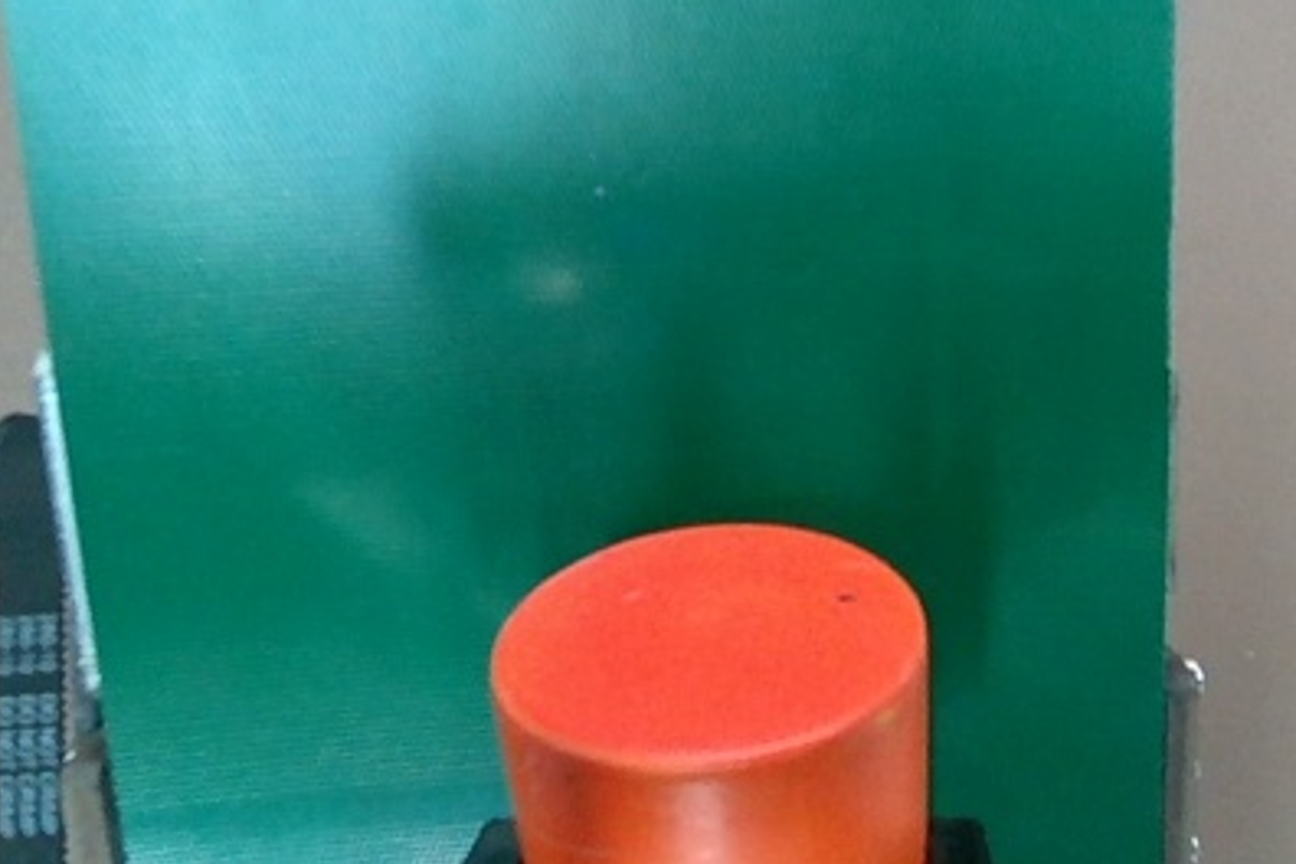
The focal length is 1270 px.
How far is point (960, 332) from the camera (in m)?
0.17
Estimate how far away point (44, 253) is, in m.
0.16
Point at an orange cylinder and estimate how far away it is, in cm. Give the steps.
Location: (708, 688)
Endpoints: (526, 853), (925, 849)
Size in pixels = sqrt((925 - 526)^2 + (853 - 849)^2) = 399 px
Actual size ≈ 4.1 cm
Depth = focal length * actual size / size in pixels = 1270 * 4.1 / 399 = 13.1 cm
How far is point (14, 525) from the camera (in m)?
0.19
